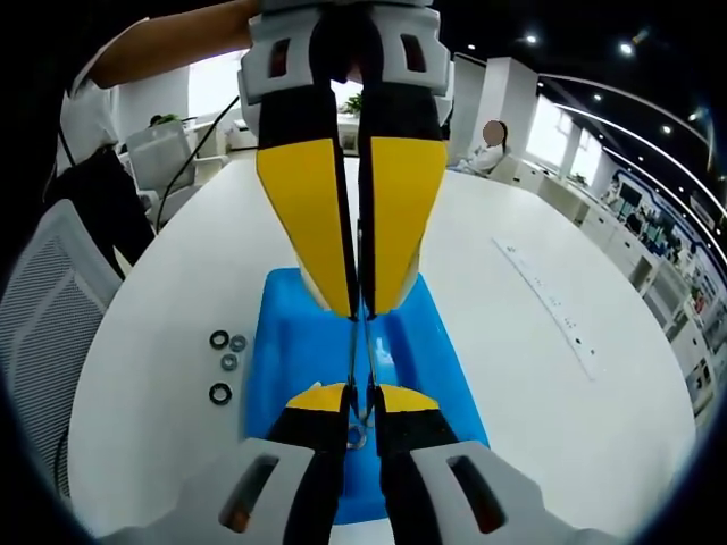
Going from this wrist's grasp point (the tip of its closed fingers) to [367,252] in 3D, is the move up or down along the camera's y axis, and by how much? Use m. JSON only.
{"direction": "up", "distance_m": 0.068}

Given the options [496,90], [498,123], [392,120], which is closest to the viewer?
[392,120]

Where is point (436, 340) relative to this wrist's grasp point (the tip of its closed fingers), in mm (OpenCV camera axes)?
(43, -20, 27)

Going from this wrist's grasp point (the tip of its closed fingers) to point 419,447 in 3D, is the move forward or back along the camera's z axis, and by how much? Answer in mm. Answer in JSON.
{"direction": "back", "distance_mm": 68}

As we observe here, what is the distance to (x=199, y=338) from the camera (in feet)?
0.56

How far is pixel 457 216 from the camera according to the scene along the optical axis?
1.418ft

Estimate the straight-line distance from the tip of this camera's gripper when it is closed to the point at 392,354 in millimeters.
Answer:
66

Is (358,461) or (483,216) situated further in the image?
(483,216)

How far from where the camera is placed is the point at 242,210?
35.3 centimetres

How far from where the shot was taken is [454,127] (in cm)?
350.4

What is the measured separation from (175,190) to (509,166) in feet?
13.40

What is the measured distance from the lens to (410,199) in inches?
2.24

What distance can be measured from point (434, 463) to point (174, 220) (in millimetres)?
467

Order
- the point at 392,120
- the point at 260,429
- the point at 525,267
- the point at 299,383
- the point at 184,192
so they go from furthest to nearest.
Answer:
the point at 184,192, the point at 525,267, the point at 299,383, the point at 260,429, the point at 392,120

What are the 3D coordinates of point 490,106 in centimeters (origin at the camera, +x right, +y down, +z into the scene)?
(209.9, -290.0, 290.8)

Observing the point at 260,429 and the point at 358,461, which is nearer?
the point at 260,429

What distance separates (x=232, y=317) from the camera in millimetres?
197

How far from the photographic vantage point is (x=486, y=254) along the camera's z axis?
0.34m

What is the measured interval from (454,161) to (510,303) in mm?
2240

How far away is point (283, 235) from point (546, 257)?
1.549 feet

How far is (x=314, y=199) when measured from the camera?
0.06 m

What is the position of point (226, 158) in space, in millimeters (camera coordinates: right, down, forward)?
(-835, -710, 1135)

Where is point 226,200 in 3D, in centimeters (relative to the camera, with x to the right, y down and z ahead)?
(-26.2, -14.4, 38.0)

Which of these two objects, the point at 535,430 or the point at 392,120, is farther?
the point at 535,430

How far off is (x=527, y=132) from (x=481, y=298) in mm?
4711

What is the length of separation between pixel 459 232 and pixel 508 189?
1.890 ft

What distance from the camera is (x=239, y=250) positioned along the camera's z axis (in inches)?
10.75
